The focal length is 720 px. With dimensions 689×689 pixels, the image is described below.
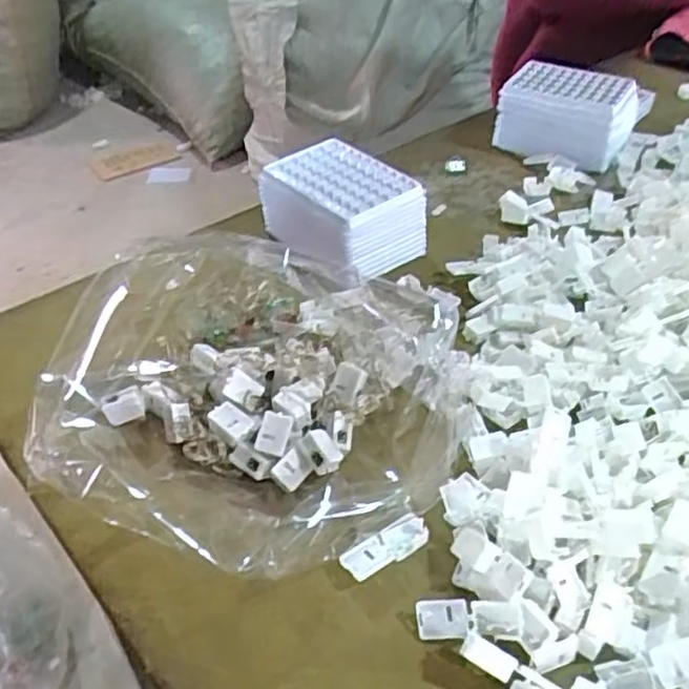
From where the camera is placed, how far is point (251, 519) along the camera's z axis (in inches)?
16.68

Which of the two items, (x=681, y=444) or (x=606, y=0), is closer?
(x=681, y=444)

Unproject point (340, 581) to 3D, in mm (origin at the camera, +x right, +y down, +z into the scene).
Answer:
(-2, 133, 406)

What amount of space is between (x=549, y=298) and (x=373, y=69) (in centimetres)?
135.7

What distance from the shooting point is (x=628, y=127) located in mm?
757

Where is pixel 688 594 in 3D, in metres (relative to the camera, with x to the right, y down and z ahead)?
(0.178, 0.130, 0.374)

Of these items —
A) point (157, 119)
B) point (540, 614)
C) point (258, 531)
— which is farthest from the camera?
point (157, 119)

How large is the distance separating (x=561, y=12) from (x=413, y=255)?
750 mm

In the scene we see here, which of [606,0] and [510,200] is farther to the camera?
[606,0]

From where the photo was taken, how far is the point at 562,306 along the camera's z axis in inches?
22.65

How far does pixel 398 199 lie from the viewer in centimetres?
59.4

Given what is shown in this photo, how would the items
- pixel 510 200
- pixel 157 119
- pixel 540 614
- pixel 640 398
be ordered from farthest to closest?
pixel 157 119
pixel 510 200
pixel 640 398
pixel 540 614

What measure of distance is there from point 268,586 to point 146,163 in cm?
182.1

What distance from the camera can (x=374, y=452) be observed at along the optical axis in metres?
0.476

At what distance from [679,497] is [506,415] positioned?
4.93 inches

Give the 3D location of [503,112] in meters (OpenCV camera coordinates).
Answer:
(0.170, -0.247, 0.770)

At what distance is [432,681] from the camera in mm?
371

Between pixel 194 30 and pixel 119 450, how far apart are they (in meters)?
1.710

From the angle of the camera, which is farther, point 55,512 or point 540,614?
point 55,512

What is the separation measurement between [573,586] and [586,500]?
59mm

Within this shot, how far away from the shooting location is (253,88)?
188.1 centimetres

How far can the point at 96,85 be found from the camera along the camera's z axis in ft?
7.071

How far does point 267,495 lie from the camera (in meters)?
0.454
